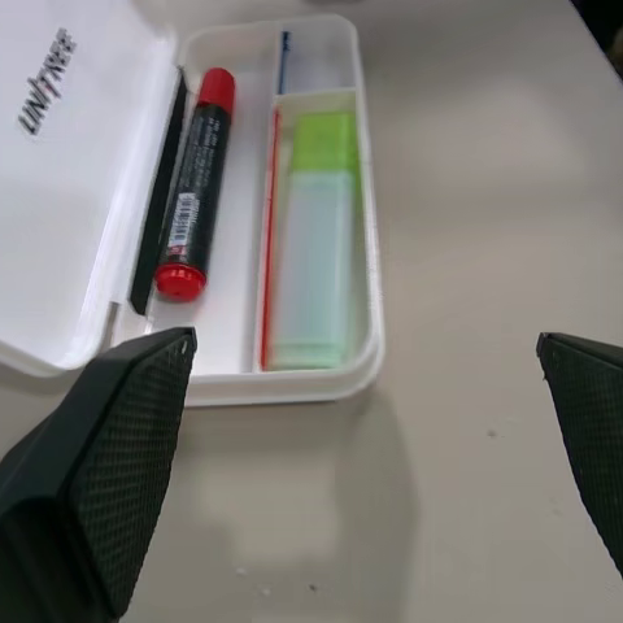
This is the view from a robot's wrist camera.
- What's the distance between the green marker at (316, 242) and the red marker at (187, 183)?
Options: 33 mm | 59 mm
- 59 mm
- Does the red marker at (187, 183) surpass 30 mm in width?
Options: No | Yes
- No
